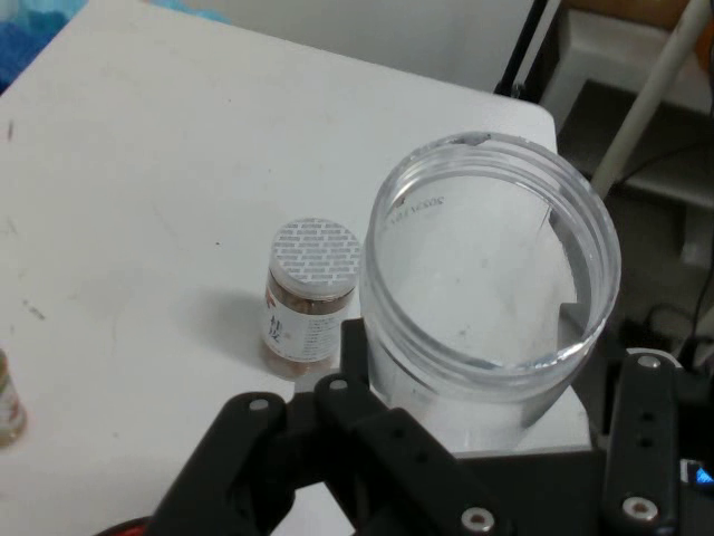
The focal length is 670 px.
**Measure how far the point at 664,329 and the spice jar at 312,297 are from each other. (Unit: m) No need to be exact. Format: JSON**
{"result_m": 1.16}

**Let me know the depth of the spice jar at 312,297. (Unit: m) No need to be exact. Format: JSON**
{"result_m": 0.45}

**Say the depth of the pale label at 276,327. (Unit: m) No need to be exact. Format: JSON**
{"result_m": 0.48}

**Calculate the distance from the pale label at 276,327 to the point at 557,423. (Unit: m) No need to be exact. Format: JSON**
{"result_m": 0.24}

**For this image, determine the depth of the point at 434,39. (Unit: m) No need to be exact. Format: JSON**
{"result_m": 1.11}

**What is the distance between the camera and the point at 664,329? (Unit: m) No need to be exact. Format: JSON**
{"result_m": 1.40}

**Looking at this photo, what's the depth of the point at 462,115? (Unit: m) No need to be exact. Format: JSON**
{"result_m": 0.82}

